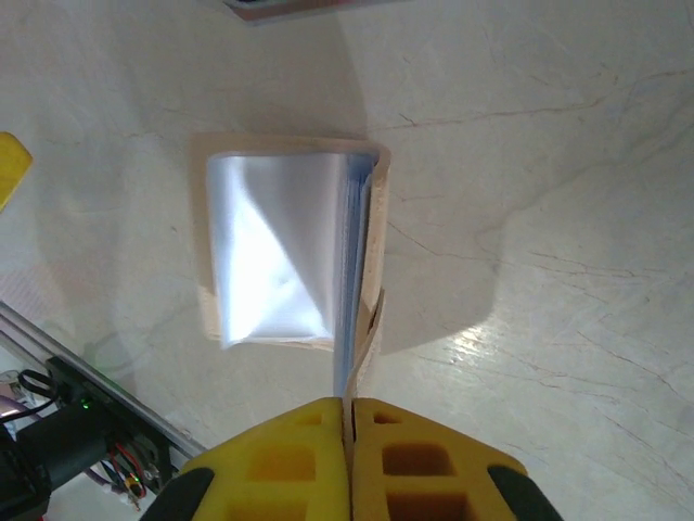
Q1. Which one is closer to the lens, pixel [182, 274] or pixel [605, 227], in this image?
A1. pixel [605, 227]

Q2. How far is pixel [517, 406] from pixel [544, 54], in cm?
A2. 12.8 cm

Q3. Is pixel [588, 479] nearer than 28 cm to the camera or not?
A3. yes

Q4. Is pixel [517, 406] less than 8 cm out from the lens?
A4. no

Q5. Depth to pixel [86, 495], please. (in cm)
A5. 54.2 cm

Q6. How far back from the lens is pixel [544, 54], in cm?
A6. 13.1 cm

